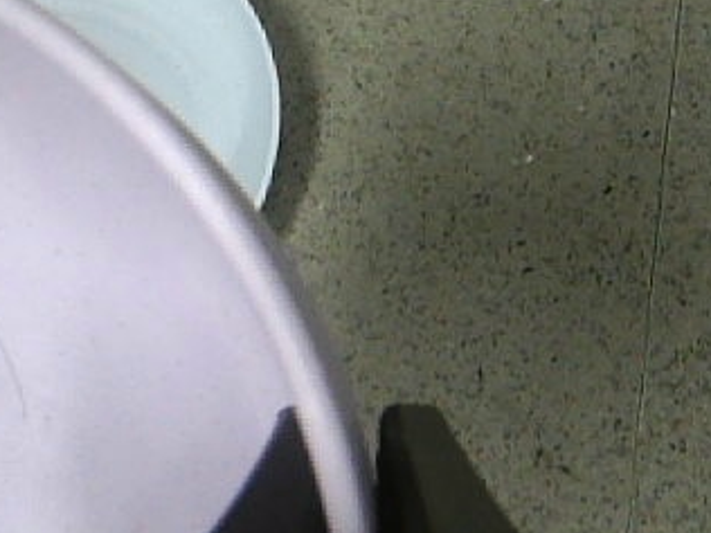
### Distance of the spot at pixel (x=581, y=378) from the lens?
About 15.2 in.

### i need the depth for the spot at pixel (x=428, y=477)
About 3.9 in.

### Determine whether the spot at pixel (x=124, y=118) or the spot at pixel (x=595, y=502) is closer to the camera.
The spot at pixel (x=124, y=118).

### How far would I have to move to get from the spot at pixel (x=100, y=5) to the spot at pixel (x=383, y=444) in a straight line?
About 15.6 in.

